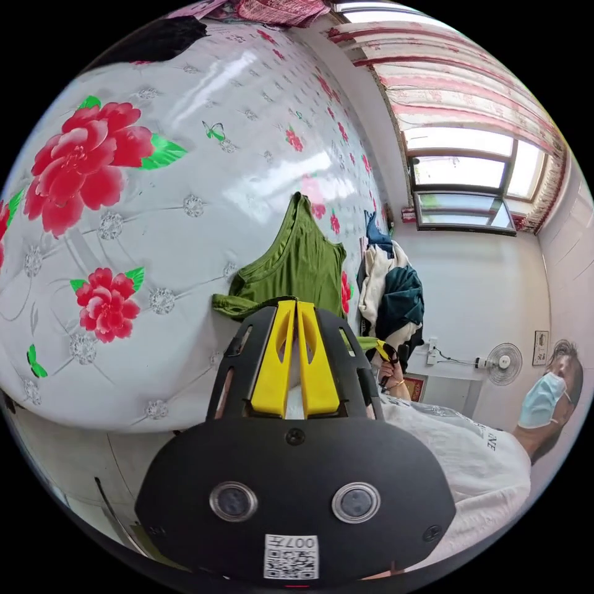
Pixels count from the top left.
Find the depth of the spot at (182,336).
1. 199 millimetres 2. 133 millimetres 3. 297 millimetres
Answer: 1
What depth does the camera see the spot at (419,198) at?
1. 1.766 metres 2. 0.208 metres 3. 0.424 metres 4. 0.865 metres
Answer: 1
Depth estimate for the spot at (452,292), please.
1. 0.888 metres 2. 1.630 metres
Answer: 2
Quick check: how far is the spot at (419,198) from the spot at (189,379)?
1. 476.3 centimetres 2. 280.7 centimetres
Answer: 2
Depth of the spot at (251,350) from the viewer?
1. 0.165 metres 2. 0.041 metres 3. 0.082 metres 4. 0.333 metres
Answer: 3
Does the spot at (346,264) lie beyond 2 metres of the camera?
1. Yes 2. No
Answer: 2
